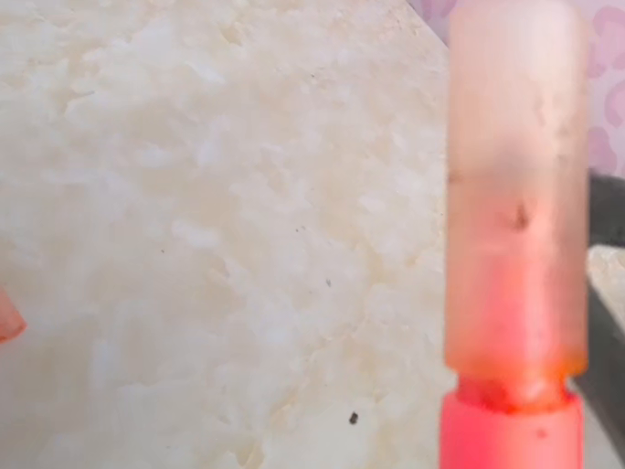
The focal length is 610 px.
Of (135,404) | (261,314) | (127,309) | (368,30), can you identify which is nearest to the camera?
(135,404)

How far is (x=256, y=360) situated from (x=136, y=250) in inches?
3.35

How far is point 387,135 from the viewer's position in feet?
1.704

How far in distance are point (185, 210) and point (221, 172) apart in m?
0.040

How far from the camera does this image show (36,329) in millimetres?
335

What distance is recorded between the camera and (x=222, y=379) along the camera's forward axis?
34.8 centimetres

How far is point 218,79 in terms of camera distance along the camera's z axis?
1.575ft

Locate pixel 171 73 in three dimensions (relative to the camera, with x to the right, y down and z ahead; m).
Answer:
(-0.088, -0.103, 0.466)

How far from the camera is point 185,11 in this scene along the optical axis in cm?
50.9

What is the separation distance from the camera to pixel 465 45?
62mm

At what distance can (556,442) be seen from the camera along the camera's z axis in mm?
56

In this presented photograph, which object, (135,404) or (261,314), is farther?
(261,314)

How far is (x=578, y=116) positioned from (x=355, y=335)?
340 mm

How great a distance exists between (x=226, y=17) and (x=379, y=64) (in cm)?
13.4

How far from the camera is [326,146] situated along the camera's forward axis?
0.481 metres

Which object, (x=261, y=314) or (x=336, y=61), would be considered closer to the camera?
(x=261, y=314)

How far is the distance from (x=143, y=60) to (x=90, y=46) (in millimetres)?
31

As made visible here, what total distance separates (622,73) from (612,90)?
0.067ft

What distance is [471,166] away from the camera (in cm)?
6.1

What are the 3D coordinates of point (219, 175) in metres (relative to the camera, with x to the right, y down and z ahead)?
(-0.053, -0.036, 0.428)

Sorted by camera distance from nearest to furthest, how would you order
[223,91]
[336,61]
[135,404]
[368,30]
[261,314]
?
[135,404]
[261,314]
[223,91]
[336,61]
[368,30]

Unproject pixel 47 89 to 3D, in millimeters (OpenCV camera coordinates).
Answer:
(-144, -80, 420)
